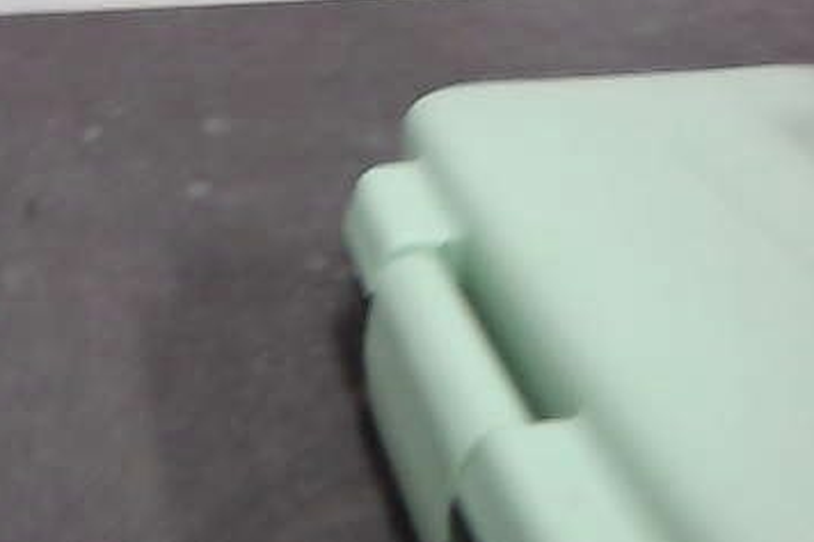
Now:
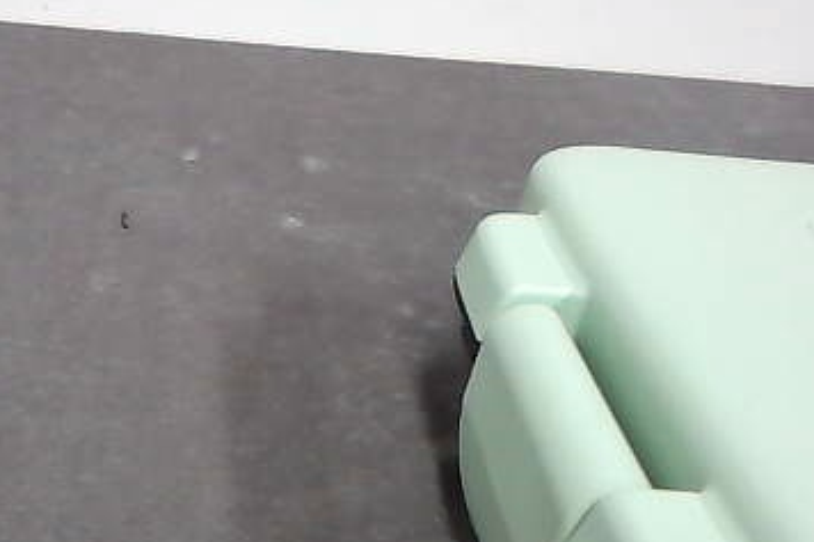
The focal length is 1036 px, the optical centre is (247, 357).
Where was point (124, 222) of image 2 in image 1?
[32, 213]
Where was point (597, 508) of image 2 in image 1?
[478, 450]
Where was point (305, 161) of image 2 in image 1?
[206, 124]
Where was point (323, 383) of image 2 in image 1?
[240, 348]
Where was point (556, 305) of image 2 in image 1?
[436, 251]
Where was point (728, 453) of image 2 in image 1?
[594, 377]
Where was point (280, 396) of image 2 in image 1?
[199, 367]
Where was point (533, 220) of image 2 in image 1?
[412, 167]
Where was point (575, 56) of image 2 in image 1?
out of view
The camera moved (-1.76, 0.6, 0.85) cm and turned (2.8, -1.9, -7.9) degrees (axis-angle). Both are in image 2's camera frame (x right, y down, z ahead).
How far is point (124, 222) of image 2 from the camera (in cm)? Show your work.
Same point in image 1: (32, 213)
Lens distortion: small
Without the rotation = (32, 213) rotated by (-2.8, 1.9, 7.9) degrees = (87, 239)
Shift in x = 87 - 124 = -37 px
Pixels from centre = 87 - 247 = -160 px
Depth = (focal length * move right - pixels from centre * move ahead) / shift = (1036 * (-1.76) - (-160) * 0.85) / (-37) = (-1823.36 - (-136)) / (-37) = -1687.36 / (-37) = 45.6 cm
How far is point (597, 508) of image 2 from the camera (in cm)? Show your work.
Same point in image 1: (478, 450)
Lens distortion: small
Without the rotation = (478, 450) rotated by (-2.8, 1.9, 7.9) degrees = (497, 536)
Shift in x = 497 - 597 = -100 px
Pixels from centre = 497 - 247 = 250 px
Depth = (focal length * move right - pixels from centre * move ahead) / shift = (1036 * (-1.76) - 250 * 0.85) / (-100) = (-1823.36 - 212.5) / (-100) = -2035.86 / (-100) = 20.4 cm
